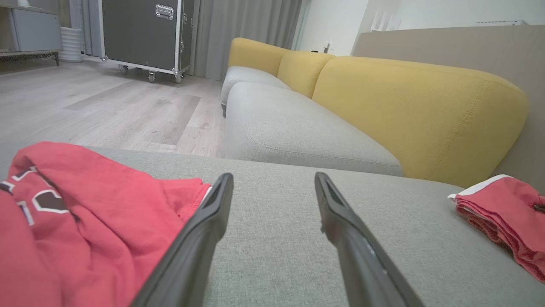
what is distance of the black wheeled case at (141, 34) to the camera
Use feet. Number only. 6.4
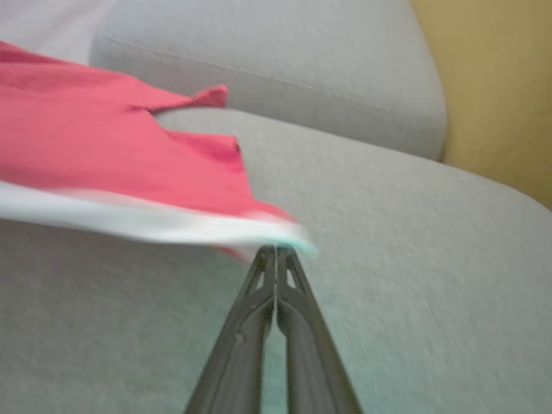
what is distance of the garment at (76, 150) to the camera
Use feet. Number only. 0.6
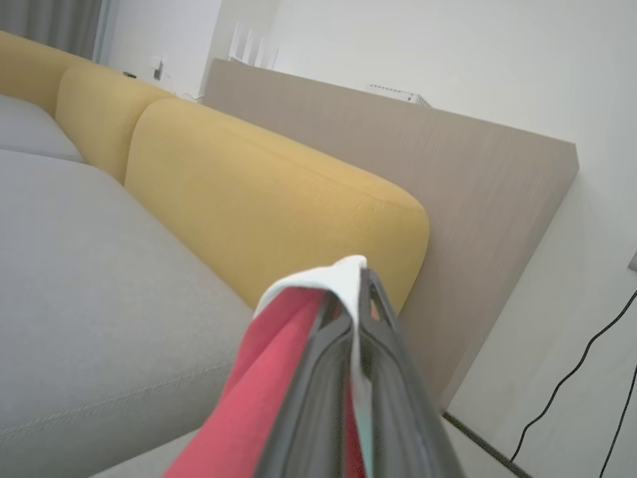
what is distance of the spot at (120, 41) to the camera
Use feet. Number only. 7.7
